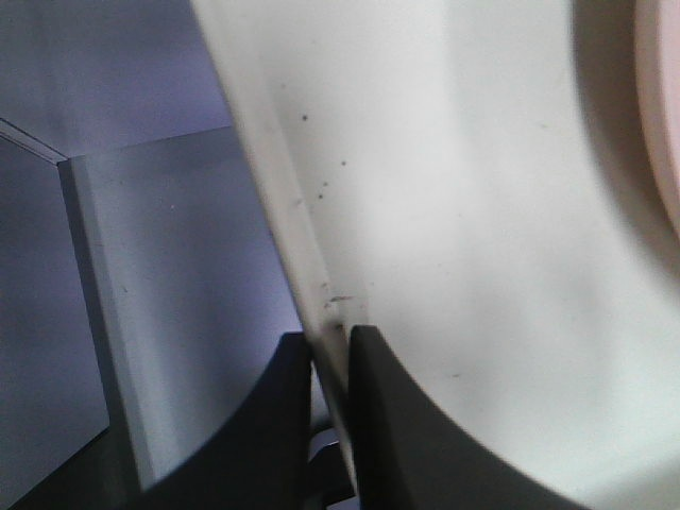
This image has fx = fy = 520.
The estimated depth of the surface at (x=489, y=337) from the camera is 5.4 in.
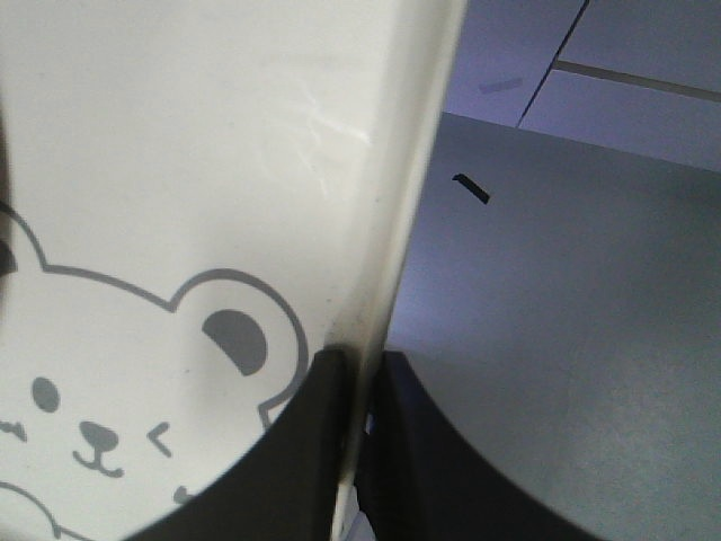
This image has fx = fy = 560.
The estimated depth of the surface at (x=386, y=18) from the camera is 4.3 in.
